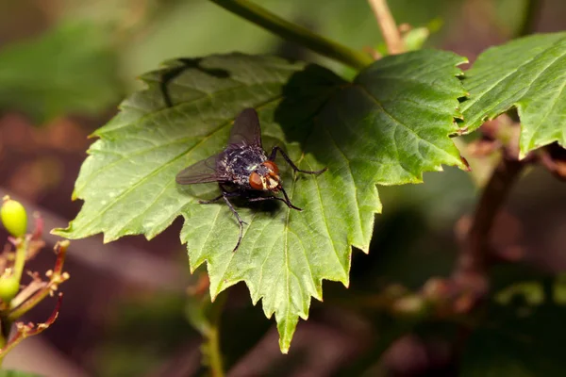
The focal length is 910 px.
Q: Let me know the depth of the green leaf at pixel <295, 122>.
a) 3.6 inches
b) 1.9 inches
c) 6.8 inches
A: a
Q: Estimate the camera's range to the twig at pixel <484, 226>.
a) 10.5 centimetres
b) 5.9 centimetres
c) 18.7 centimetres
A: a
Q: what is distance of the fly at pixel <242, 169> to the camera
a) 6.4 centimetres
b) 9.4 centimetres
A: b
